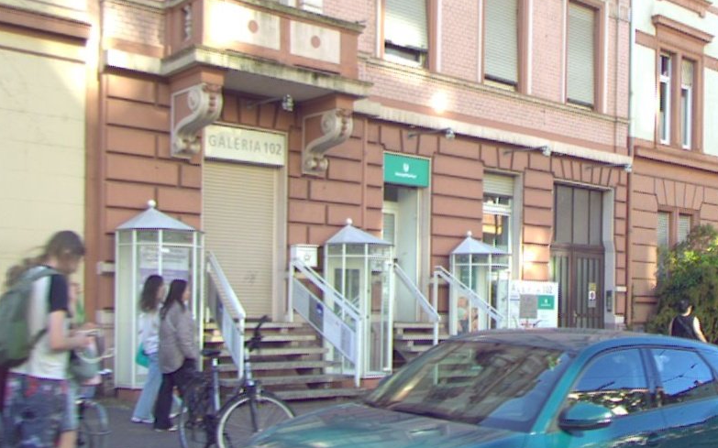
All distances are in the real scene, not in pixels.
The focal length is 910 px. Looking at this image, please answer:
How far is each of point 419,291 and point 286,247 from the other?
307 centimetres

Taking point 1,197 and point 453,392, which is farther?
point 1,197

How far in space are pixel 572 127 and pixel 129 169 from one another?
32.1 ft

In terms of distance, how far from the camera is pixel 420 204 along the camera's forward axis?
53.2 feet

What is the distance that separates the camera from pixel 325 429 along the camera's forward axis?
4780mm

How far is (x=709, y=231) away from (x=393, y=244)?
1083cm

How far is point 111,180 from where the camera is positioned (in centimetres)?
1231

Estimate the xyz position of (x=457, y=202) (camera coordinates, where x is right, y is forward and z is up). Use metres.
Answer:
(1.78, 16.44, 0.36)

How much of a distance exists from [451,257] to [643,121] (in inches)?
264

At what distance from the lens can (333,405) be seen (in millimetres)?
5270

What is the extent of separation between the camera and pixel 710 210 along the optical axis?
21.7 metres

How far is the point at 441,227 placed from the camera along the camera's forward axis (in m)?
16.2

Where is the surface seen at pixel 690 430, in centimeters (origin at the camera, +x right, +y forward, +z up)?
(200, 532, -119)

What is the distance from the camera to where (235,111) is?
1354 centimetres

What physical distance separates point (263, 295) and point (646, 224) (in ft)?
32.9

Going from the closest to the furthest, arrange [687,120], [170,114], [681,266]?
[170,114] < [681,266] < [687,120]

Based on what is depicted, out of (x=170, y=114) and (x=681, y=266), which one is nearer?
(x=170, y=114)

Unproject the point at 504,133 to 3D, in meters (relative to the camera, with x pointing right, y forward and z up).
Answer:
(2.73, 17.09, 1.62)

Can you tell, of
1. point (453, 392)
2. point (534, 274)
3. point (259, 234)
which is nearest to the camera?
point (453, 392)

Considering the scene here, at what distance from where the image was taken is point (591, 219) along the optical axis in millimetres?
19411

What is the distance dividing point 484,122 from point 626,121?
4.58 metres

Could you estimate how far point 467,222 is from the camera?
16.6m

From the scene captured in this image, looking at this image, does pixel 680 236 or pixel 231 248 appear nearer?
pixel 231 248
